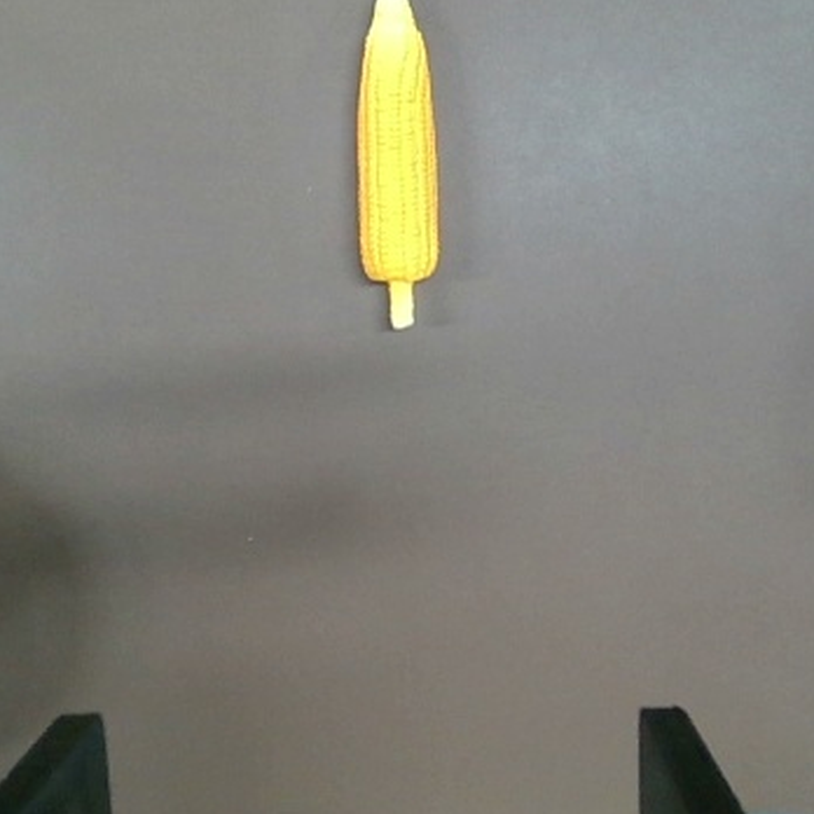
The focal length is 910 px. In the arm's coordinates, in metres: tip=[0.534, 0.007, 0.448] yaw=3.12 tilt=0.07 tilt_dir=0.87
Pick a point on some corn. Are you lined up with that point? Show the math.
Corn: at (396, 207)
Spot straight below the gripper: (441, 369)
Offset right in the picture ≈ -0.025 m
Offset up in the picture ≈ 0.104 m
Picture right, in the arm's axes = (cos(yaw), sin(yaw)) = (cos(3.12), sin(3.12)) = (-1.000, 0.022)
Picture up, in the arm's axes = (-sin(yaw), cos(yaw)) = (-0.022, -1.000)
Move = offset right × picture right + offset up × picture up = -0.025 × (-1.000, 0.022) + 0.104 × (-0.022, -1.000) = (0.023, -0.105) m
Goal = tip + move = (0.534, 0.007) + (0.023, -0.105) = (0.557, -0.098) m
Length of the move = √(0.023² + (-0.105)²) = 0.107 m
Lined up (within 0.02 m)? 0.107 ≥ 0.02, so no
